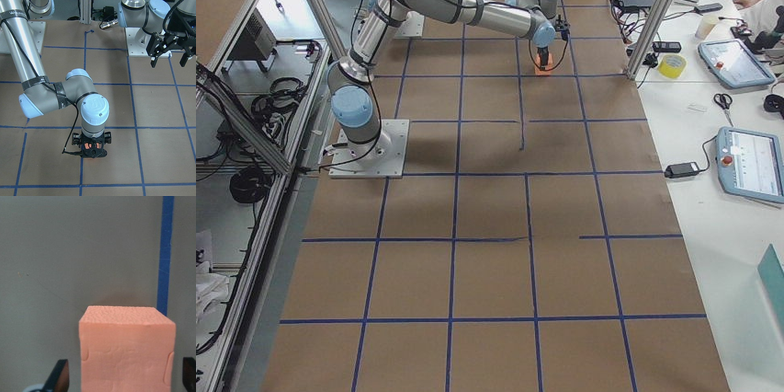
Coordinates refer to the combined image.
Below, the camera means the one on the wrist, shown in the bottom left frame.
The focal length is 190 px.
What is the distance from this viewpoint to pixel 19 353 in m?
0.188

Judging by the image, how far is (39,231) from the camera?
17.5 cm

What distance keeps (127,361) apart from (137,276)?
83 millimetres

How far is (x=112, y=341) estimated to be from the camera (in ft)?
0.383

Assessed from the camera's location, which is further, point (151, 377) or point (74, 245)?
point (74, 245)

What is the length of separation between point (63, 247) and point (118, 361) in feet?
0.365

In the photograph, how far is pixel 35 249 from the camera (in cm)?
17.7

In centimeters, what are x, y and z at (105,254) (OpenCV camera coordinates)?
(0.7, -3.7, 17.4)

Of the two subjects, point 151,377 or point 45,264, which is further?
point 45,264

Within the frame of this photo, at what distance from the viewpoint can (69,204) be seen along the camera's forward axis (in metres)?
0.171

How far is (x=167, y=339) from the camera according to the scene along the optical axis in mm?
122

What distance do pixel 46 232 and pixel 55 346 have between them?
0.351 ft

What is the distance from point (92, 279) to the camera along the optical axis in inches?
6.98

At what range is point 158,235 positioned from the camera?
6.67 inches

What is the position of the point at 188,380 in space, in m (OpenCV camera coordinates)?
(0.065, 0.062, 0.131)

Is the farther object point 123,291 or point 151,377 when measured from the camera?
point 123,291

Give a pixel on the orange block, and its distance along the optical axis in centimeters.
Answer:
(127,351), 11.7 centimeters

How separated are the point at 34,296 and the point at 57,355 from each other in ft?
0.199
